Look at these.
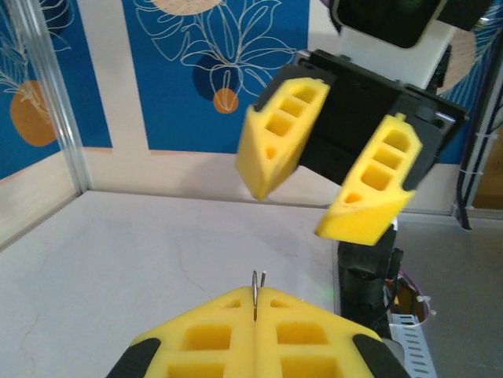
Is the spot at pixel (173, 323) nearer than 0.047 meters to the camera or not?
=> No
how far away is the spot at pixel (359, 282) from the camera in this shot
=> Approx. 0.464 meters
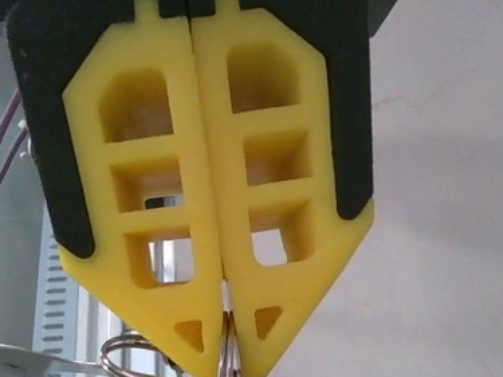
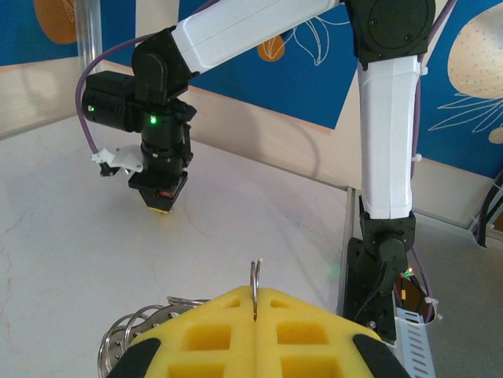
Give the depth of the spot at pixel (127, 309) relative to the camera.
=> Approx. 0.373 meters
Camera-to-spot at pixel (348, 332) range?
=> Approx. 0.065 meters
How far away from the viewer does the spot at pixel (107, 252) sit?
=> Approx. 0.441 meters
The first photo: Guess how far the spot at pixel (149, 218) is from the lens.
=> Approx. 0.772 meters
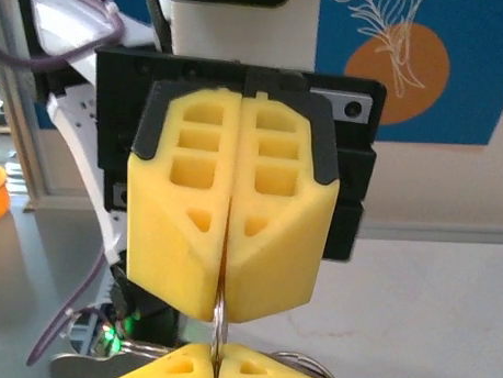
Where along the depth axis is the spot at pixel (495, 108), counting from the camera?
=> Approx. 0.736 meters
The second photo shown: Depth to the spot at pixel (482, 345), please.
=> Approx. 0.435 meters
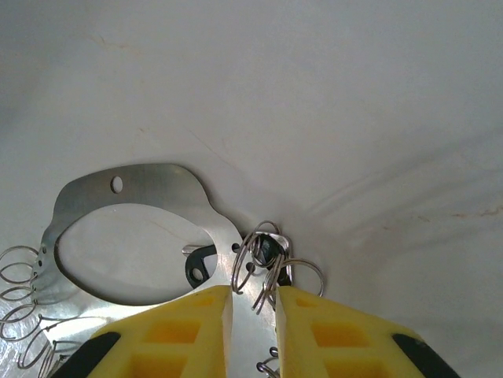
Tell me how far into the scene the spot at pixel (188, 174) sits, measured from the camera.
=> Approx. 0.141 meters
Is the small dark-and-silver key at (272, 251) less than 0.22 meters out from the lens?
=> Yes
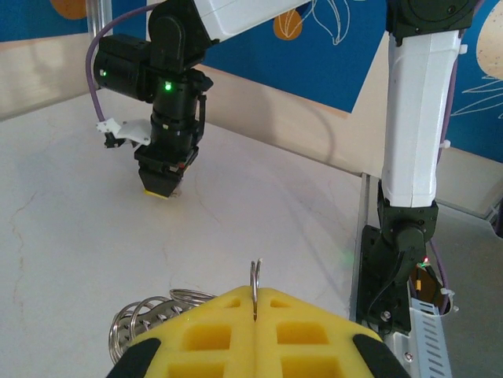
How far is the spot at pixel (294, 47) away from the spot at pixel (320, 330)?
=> Approx. 0.678 meters
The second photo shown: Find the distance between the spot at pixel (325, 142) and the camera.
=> Approx. 0.082 meters
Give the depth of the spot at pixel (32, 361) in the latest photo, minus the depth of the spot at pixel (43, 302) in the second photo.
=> -0.169 meters
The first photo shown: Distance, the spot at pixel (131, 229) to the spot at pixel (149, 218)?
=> Approx. 0.054 meters
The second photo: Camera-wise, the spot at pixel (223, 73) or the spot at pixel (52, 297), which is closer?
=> The spot at pixel (223, 73)
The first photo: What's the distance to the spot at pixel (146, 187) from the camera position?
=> Approx. 0.904 meters
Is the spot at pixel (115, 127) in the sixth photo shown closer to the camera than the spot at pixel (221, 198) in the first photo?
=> Yes
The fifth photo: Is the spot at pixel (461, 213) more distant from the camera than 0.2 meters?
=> No
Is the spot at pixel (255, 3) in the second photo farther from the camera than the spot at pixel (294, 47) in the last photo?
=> No
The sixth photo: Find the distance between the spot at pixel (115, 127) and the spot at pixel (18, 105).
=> Approx. 0.407 meters
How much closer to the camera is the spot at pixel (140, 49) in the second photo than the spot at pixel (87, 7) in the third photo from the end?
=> 0.308 meters
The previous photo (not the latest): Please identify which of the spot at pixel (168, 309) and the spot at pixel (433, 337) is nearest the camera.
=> The spot at pixel (168, 309)
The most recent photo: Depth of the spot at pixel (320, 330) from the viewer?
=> Approx. 0.070 meters
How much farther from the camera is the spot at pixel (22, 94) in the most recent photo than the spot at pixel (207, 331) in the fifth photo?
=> 0.598 meters
